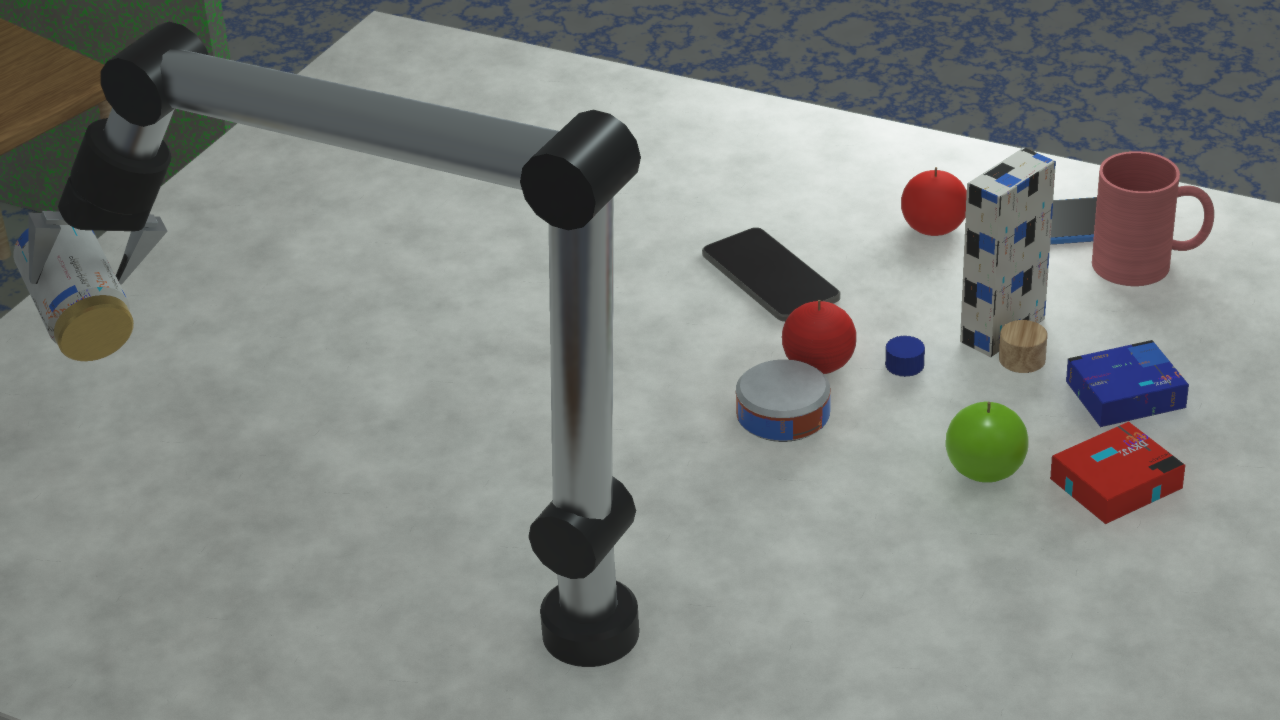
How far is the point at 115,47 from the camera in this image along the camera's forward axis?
3.686 metres

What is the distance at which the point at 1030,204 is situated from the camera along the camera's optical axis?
7.079ft

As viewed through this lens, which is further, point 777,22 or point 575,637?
point 777,22

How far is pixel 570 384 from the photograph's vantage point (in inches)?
68.99

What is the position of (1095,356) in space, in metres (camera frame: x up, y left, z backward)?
(0.003, -0.414, -2.167)

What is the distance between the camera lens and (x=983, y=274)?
2.174 meters

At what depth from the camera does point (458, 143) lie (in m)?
1.693

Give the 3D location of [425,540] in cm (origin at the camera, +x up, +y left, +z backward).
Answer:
(-15.5, 18.4, -204.2)

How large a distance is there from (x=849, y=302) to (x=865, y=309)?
0.76 inches

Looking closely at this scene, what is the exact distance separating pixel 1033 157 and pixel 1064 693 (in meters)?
0.539

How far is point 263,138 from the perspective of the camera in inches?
102.35

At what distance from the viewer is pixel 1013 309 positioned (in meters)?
2.212

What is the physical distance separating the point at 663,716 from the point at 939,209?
0.704m

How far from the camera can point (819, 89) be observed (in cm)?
421.6

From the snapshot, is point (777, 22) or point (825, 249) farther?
point (777, 22)

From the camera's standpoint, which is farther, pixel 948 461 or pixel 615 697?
pixel 948 461

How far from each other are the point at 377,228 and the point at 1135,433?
2.678 ft
